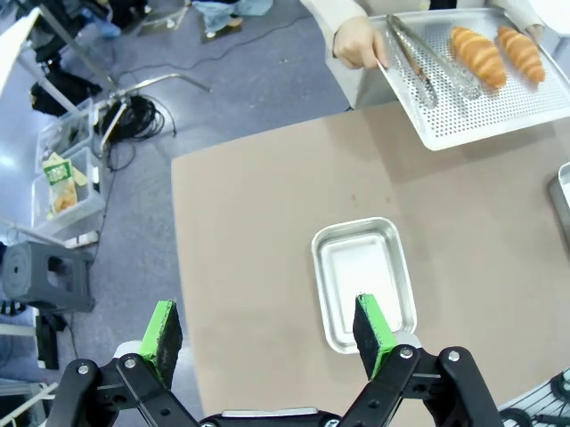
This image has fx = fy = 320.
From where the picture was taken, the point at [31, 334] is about 1.41 metres away.
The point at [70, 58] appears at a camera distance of 2.20 metres.
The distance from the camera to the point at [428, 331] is 0.45 metres.
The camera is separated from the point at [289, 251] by 0.52 metres.
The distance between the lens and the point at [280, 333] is 0.49 metres.
